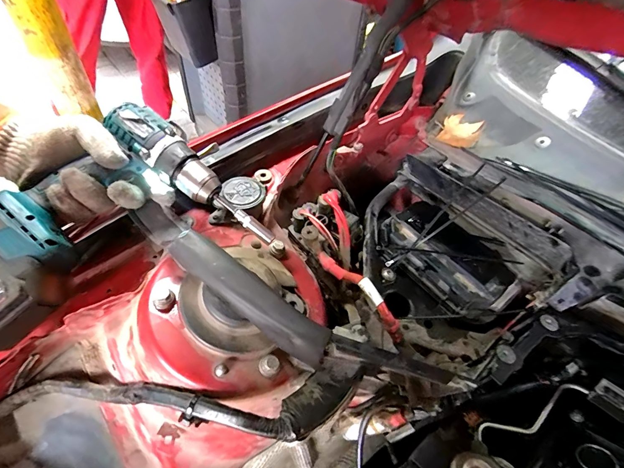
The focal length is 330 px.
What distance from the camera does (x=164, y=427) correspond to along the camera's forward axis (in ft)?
1.073

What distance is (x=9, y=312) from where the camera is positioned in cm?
27.0

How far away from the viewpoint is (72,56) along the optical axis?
102.3 centimetres

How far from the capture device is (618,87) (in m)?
0.426

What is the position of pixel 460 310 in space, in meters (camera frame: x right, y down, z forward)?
(0.188, 0.097, 0.422)

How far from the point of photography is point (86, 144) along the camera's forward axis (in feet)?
1.078

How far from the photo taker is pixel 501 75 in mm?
526

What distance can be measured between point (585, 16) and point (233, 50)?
1.027 metres

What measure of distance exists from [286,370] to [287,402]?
0.110 feet

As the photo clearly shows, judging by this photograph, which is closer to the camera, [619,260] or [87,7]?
[619,260]

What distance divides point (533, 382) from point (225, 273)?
380 mm

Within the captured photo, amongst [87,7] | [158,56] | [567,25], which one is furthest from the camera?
[158,56]

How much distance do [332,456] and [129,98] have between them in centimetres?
227.1

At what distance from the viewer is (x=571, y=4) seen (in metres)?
0.238

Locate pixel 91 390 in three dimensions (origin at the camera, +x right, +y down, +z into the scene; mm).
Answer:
(-228, 162, 338)

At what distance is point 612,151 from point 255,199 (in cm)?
43.6

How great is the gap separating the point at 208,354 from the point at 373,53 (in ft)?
1.193

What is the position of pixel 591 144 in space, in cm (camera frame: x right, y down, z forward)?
(34.9, -11.2, 42.0)

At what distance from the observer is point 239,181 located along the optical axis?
1.372 ft

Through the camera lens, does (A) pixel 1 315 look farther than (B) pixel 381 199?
No

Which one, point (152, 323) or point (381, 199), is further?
point (381, 199)

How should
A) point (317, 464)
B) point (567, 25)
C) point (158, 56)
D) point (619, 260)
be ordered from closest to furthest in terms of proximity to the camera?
1. point (567, 25)
2. point (619, 260)
3. point (317, 464)
4. point (158, 56)

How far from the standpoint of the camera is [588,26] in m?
0.256
